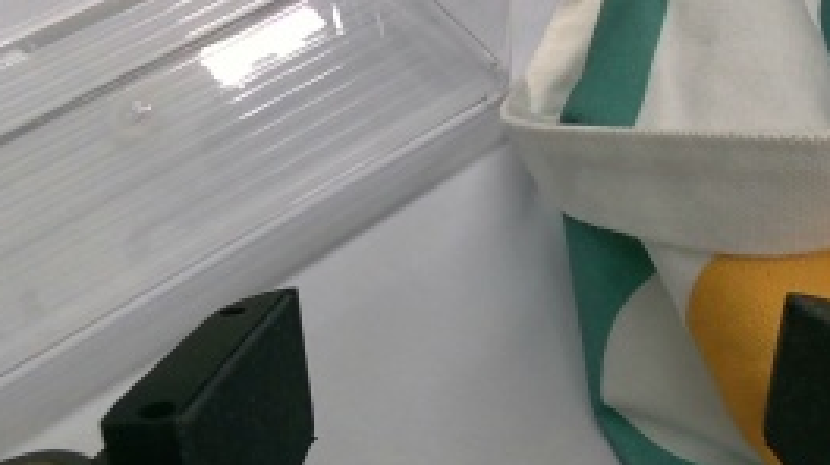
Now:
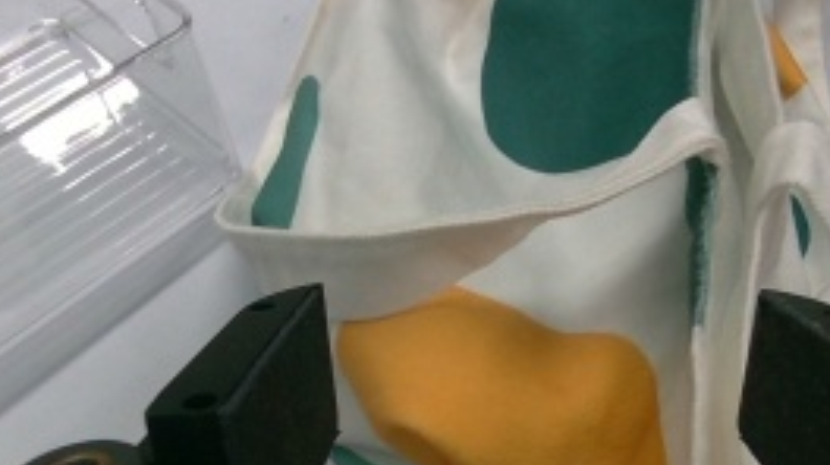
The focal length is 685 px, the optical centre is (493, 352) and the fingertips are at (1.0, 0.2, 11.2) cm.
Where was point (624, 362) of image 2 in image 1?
out of view
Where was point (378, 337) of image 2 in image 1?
[758, 284]
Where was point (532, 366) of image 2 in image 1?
out of view
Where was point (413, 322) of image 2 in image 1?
[815, 270]
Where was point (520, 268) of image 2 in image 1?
out of view
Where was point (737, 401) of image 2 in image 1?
out of view
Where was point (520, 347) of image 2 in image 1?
out of view
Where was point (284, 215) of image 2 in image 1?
[623, 114]
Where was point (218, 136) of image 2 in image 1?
[488, 36]
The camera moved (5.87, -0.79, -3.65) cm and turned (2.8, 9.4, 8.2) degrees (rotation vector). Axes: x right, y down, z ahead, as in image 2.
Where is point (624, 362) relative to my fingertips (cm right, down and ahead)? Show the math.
Match in image 1: out of view, so can't triangulate
Estimated depth ≈ 17.9 cm
Right of the camera = (x - centre x) · depth / focal length = (624 - 493) · 17.9 / 685 = 3.4 cm
Down from the camera = (y - centre y) · depth / focal length = (362 - 352) · 17.9 / 685 = 0.3 cm
Offset = (right, down, depth) - fingertips = (3.4, 0.3, 17.9) - (1.0, 0.2, 11.2) = (2.4, 0.1, 6.7) cm
Between the fingers? no
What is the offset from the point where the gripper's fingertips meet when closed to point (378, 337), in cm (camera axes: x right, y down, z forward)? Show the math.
Match in image 1: (758, 284)
Lens distortion: small
With the camera's turn undone = (758, 284) rotated by (-2.8, -9.4, -8.2) degrees = (626, 293)
Parallax in x = 626 - 378 = 248 px
Pixels from centre = 626 - 493 = 133 px
Depth = (focal length · move right - pixels from centre · move ahead) / parallax = (685 · 5.87 - 133 · (-3.65)) / 248 = (4020.95 - (-485.45)) / 248 = 4506.4 / 248 = 18.2 cm
Right of the camera = (x - centre x) · depth / focal length = (378 - 493) · 18.2 / 685 = -3.1 cm
Down from the camera = (y - centre y) · depth / focal length = (337 - 352) · 18.2 / 685 = -0.4 cm
Offset = (right, down, depth) - fingertips = (-3.1, -0.4, 18.2) - (1.0, 0.2, 11.2) = (-4.1, -0.6, 7.0) cm
Between the fingers? no
